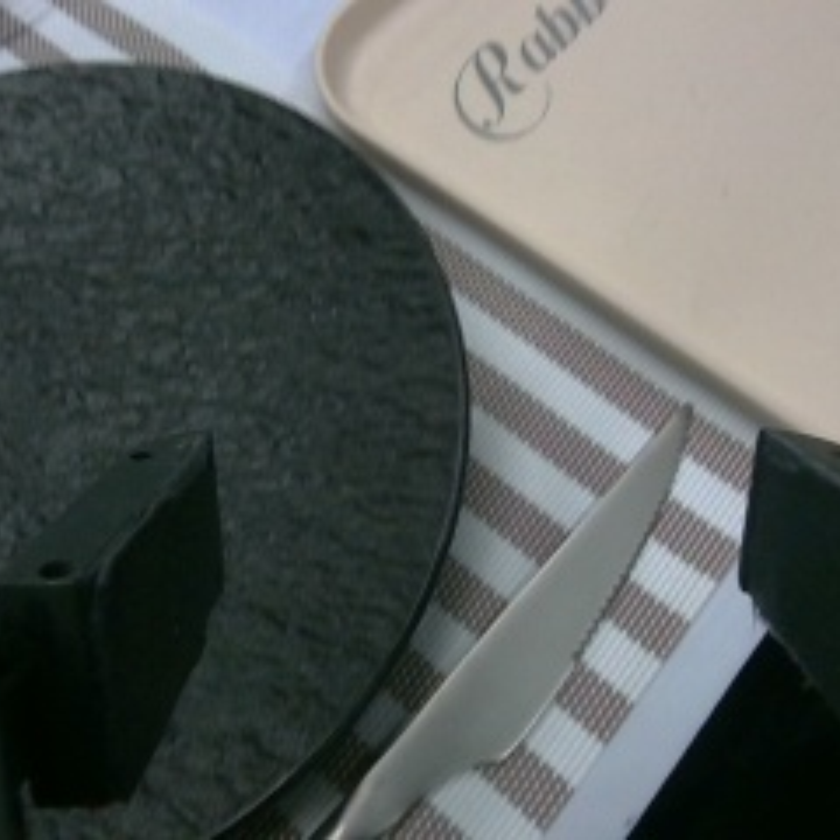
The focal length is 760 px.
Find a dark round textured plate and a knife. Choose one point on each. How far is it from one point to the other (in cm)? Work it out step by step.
Dark round textured plate: at (82, 264), depth ≈ 20.8 cm
Knife: at (467, 726), depth ≈ 17.0 cm
Offset across the image ≈ 15.2 cm
Depth offset = 20.8 − 17.0 = 3.8 cm
Total distance = √(offset across the image² + depth offset²) = √(15.2² + 3.8²) = 15.7 cm
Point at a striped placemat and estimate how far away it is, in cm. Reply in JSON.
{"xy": [572, 400], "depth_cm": 19.7}
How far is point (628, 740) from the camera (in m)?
0.169
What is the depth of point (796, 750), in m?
0.164
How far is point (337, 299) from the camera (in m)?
0.187
